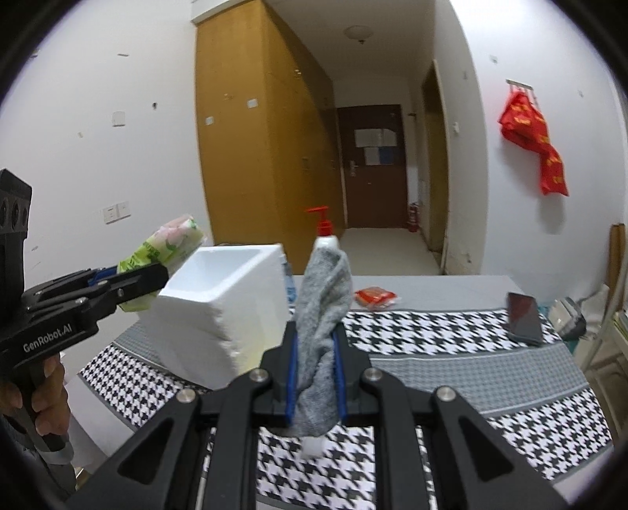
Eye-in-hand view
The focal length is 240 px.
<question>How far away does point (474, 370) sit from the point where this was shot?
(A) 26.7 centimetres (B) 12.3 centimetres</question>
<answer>(A)</answer>
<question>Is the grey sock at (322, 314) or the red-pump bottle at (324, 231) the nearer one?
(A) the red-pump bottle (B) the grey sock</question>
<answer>(B)</answer>
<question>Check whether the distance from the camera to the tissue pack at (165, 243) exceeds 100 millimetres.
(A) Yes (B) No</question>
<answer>(A)</answer>
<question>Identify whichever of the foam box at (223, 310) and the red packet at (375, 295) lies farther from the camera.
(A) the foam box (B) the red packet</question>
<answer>(B)</answer>
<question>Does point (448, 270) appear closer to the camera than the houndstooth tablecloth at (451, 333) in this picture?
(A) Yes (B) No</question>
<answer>(B)</answer>
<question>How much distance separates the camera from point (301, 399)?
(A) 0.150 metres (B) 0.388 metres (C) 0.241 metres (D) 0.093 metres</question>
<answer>(D)</answer>
